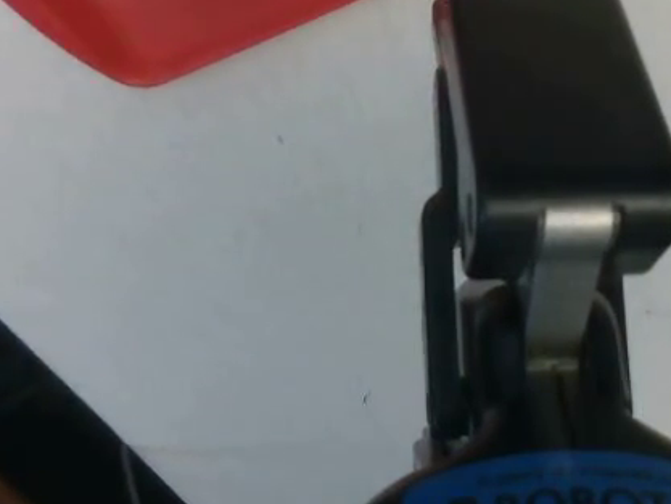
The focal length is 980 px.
farther from camera: point <361, 295> or point <36, 404>? Point <36, 404>.
Point <89, 499> is how far from the camera? Report lengths in inches. 39.8 inches.
How far away from the viewer does point <179, 179> sit? Report lengths in inches. 25.6 inches.
Can you tell how far point <353, 37> is from the camera? Report lengths in inches. 22.3 inches.
Need the closer of point <66, 458> and point <81, 363> to the camera. Point <81, 363>.
Estimate, in the real 3D scene, the distance from point <36, 404> to point <66, 458>. Report lengths in inches. 3.2 inches.
Distance, point <89, 499> to point <361, 295>? Report lengths in inches. 18.6 inches.
Let me check the distance from point <179, 179> to point <353, 37>. Report lengths in inches. 6.3 inches.
